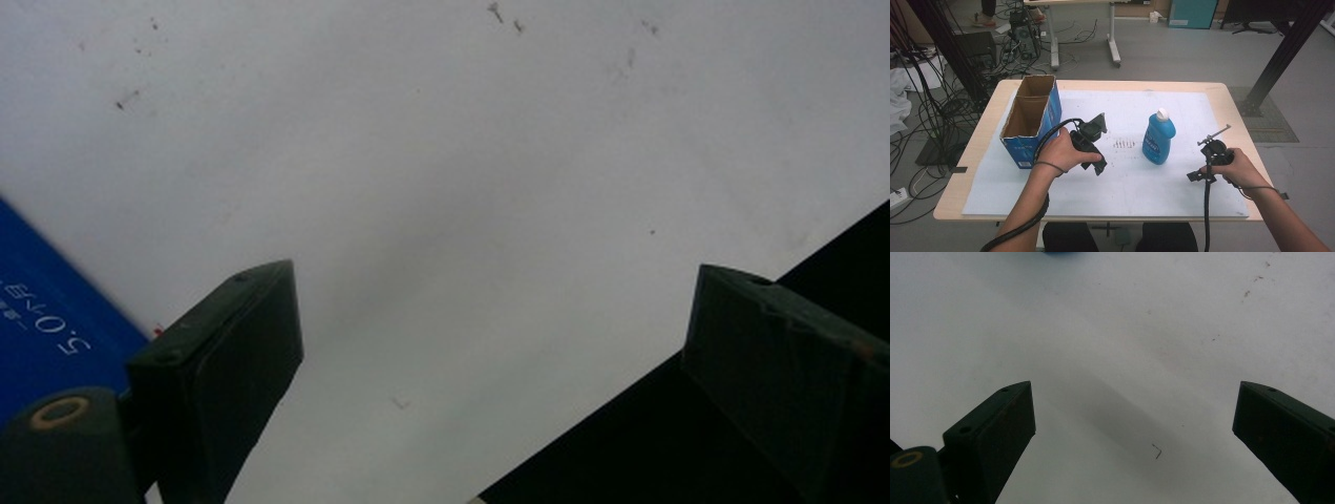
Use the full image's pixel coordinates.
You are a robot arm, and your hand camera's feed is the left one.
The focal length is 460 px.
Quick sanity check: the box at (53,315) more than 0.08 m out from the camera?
Yes.

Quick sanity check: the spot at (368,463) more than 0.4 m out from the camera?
No.

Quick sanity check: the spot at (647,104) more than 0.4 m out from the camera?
No.

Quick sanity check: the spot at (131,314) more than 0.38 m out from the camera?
No.

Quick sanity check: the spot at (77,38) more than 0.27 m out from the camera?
No.

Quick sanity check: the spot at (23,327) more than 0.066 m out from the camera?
Yes.

